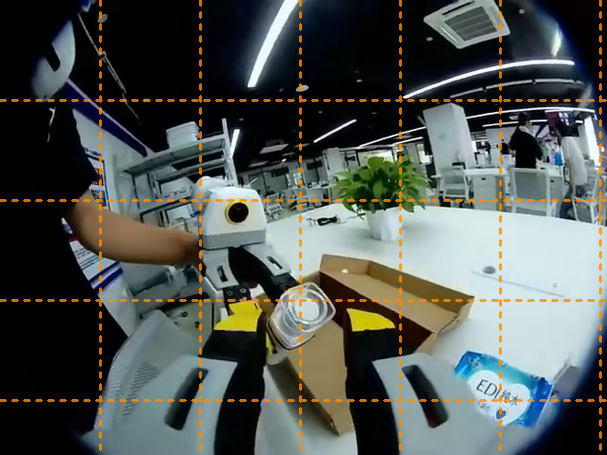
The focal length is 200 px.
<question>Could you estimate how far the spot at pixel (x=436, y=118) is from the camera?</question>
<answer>around 407.8 cm</answer>
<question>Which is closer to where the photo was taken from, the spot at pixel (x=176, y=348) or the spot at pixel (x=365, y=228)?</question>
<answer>the spot at pixel (x=176, y=348)</answer>
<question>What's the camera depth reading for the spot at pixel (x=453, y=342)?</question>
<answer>around 21.5 cm</answer>
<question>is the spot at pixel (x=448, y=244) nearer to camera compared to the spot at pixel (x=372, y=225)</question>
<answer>yes</answer>
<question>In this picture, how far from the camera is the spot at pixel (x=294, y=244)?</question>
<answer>around 100.0 cm</answer>
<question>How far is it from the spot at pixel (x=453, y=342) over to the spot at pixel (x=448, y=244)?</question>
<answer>around 42.5 cm</answer>
